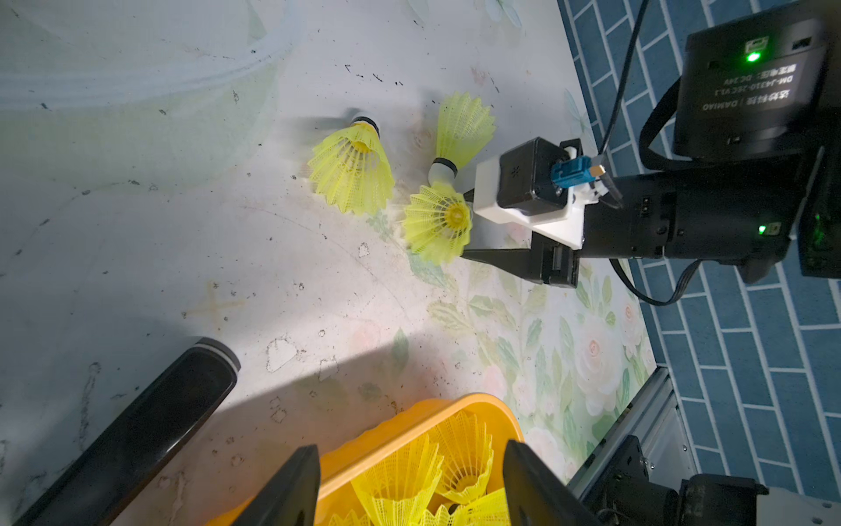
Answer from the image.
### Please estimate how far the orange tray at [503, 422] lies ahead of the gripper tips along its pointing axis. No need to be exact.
Roughly 9 cm.

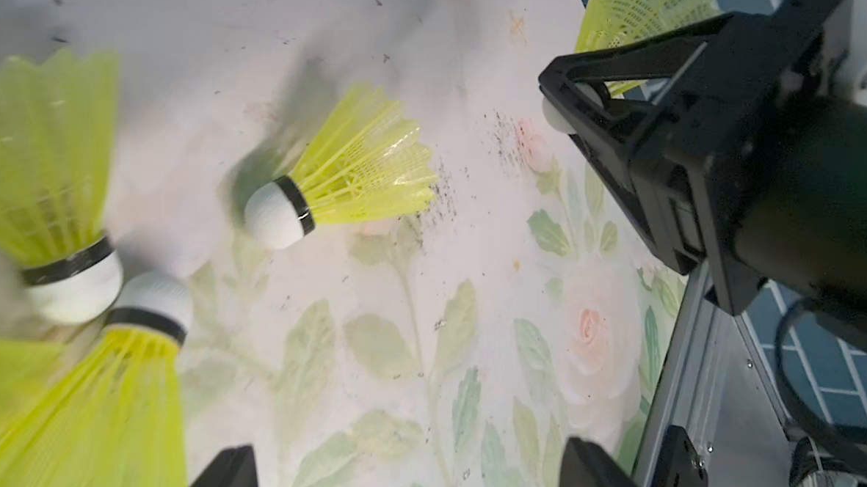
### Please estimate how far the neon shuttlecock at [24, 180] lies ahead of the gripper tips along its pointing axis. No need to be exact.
Roughly 6 cm.

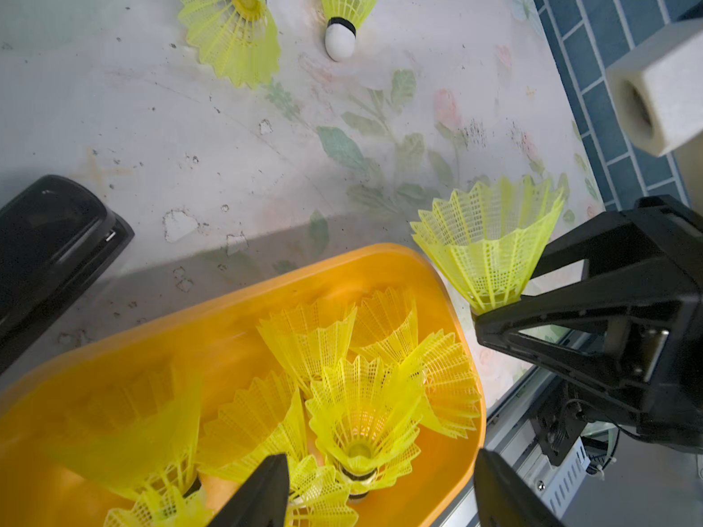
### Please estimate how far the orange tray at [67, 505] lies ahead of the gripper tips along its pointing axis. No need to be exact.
Roughly 2 cm.

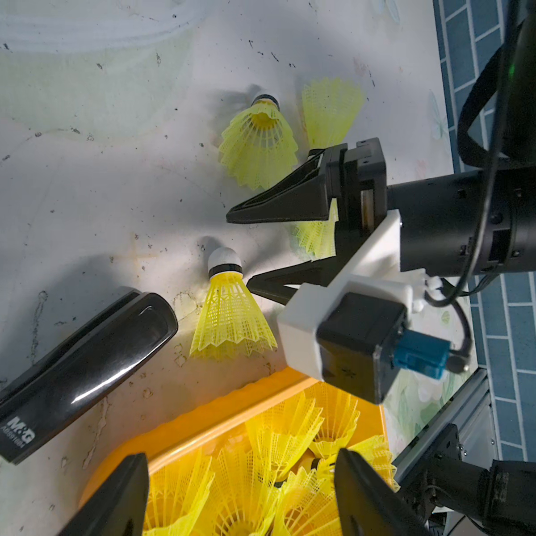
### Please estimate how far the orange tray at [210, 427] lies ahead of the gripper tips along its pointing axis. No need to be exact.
Roughly 5 cm.

